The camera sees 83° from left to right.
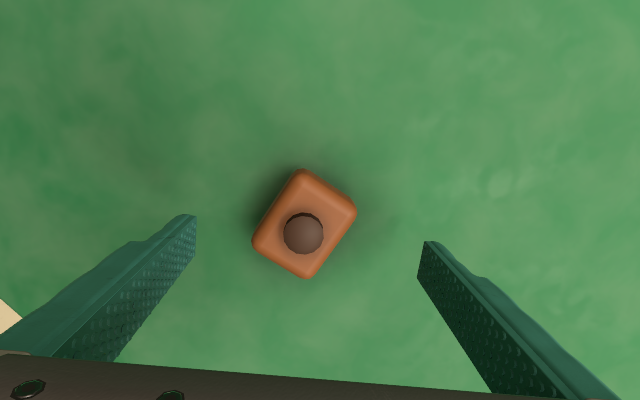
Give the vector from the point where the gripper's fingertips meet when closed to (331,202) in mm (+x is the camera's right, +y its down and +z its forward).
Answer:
(12, -26, 9)

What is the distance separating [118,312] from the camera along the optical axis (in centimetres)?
11.8

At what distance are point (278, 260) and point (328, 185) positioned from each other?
56mm

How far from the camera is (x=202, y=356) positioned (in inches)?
10.74

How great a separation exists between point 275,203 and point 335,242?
0.145 feet

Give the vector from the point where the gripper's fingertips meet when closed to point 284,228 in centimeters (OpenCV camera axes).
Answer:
(-1.6, -1.1, 0.7)

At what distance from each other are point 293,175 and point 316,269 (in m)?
0.061

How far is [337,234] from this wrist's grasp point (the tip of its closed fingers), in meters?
0.023

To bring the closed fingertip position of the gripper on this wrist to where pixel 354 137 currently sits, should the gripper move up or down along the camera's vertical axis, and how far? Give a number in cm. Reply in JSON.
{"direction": "up", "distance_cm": 6.8}

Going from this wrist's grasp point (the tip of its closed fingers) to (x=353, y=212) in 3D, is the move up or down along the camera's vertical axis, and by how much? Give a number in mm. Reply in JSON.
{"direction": "up", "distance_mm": 20}

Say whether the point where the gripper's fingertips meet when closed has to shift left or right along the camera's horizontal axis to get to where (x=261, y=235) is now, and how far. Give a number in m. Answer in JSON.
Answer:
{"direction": "left", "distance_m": 0.030}

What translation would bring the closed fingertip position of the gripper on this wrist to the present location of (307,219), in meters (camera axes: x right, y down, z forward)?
(-0.002, -0.016, 0.001)

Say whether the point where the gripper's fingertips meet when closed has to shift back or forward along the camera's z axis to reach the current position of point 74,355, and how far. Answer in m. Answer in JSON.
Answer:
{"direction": "back", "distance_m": 0.112}

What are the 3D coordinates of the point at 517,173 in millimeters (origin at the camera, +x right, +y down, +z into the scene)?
(135, -18, 245)

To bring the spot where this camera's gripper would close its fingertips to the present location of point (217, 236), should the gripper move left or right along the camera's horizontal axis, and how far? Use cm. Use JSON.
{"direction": "left", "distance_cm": 6.6}

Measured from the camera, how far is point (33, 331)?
0.092m

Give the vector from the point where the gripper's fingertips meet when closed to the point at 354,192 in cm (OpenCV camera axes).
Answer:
(2.9, -3.3, 3.9)

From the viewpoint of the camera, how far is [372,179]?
9.57 inches

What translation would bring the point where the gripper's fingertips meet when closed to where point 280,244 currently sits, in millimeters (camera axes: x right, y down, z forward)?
(-19, 0, 14)

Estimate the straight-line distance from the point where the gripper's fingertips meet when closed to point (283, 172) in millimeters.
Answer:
60
